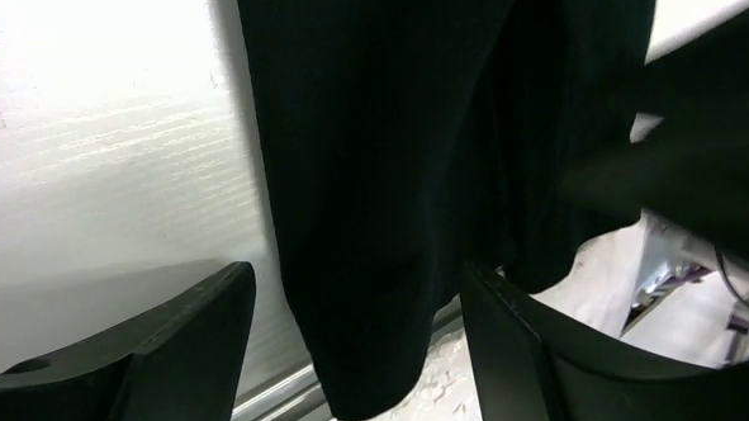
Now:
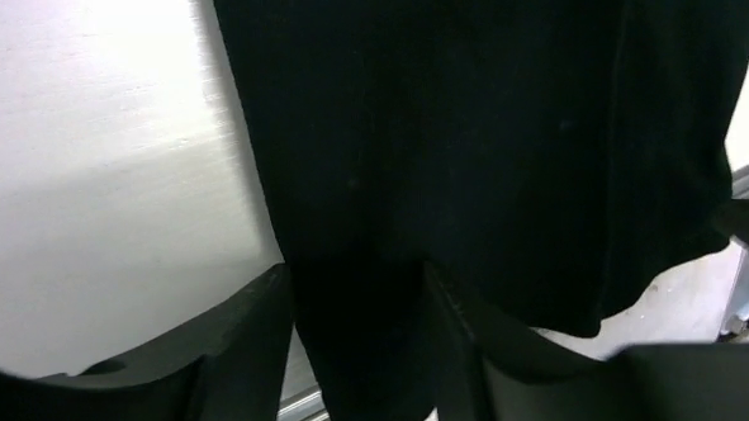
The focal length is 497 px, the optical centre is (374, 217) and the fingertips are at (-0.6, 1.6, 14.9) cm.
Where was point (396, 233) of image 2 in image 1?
[379, 208]
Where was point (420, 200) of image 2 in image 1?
[398, 178]
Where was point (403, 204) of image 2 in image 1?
[385, 181]
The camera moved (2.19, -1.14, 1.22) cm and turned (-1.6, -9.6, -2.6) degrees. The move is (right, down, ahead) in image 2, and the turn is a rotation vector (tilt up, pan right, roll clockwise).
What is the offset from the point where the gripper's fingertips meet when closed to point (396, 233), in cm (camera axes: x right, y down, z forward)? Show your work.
Match in image 1: (379, 208)
Lens distortion: small
With the camera's turn undone = (379, 208) rotated by (1.6, 9.6, 2.6) degrees = (464, 196)
Shift in x = 464 - 396 = 68 px
Pixels from centre = 464 - 374 = 90 px
Depth = (focal length * move right - pixels from centre * move ahead) / shift = (497 * 2.19 - 90 * 1.22) / 68 = (1088.43 - 109.8) / 68 = 978.63 / 68 = 14.4 cm
Right of the camera = (x - centre x) * depth / focal length = (396 - 374) * 14.4 / 497 = 0.6 cm
Down from the camera = (y - centre y) * depth / focal length = (233 - 217) * 14.4 / 497 = 0.5 cm
From the fingertips = (right, down, depth) - fingertips = (0.6, 0.5, 14.4) - (-0.6, 1.6, 14.9) = (1.2, -1.1, -0.5) cm
Would closing now pinch that exact spot? maybe
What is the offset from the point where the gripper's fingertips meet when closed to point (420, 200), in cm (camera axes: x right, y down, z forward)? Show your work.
Match in image 1: (398, 178)
Lens distortion: small
With the camera's turn undone = (398, 178) rotated by (1.6, 9.6, 2.6) degrees = (485, 166)
Shift in x = 485 - 420 = 65 px
Pixels from centre = 485 - 374 = 111 px
Depth = (focal length * move right - pixels from centre * move ahead) / shift = (497 * 2.19 - 111 * 1.22) / 65 = (1088.43 - 135.42) / 65 = 953.01 / 65 = 14.7 cm
Right of the camera = (x - centre x) * depth / focal length = (420 - 374) * 14.7 / 497 = 1.4 cm
Down from the camera = (y - centre y) * depth / focal length = (200 - 217) * 14.7 / 497 = -0.5 cm
From the fingertips = (right, down, depth) - fingertips = (1.4, -0.5, 14.7) - (-0.6, 1.6, 14.9) = (2.0, -2.1, -0.2) cm
Would closing now pinch that exact spot? maybe
